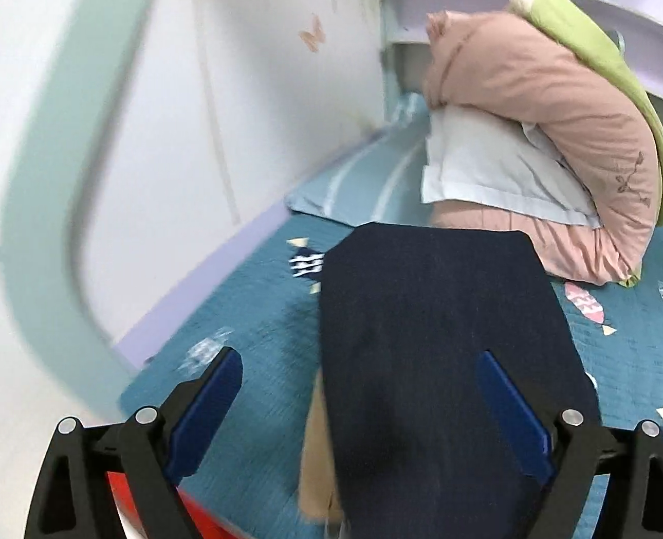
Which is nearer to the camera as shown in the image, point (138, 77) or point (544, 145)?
point (138, 77)

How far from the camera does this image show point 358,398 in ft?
0.69

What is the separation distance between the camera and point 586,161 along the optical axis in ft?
1.22

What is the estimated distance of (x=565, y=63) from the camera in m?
0.33

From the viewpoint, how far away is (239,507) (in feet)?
0.88

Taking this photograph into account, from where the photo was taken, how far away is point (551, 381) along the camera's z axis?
213 mm

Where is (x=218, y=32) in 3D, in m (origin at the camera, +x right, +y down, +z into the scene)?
(-0.190, -0.373, 0.378)

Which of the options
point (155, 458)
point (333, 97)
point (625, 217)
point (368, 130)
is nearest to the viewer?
point (155, 458)

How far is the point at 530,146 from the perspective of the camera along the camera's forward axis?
1.434 feet

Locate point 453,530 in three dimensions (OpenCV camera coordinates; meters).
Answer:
(0.073, 0.168, 0.140)

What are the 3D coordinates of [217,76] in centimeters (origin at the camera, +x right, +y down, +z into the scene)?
(-18.9, -30.5, 41.7)

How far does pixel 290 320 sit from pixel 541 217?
0.45 m

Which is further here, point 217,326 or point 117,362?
point 217,326

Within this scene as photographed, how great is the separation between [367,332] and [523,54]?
1.629 feet

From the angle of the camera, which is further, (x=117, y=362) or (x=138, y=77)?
(x=117, y=362)

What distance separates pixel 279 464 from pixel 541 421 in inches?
12.93

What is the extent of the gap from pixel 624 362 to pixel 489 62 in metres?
0.54

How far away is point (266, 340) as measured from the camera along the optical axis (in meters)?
0.44

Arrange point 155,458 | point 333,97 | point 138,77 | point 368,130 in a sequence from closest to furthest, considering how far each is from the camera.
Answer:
point 155,458
point 138,77
point 333,97
point 368,130

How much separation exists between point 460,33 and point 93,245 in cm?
65.3

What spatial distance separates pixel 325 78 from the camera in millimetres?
652

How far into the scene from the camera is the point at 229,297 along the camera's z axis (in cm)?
51.3

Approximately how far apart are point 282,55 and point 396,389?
605mm
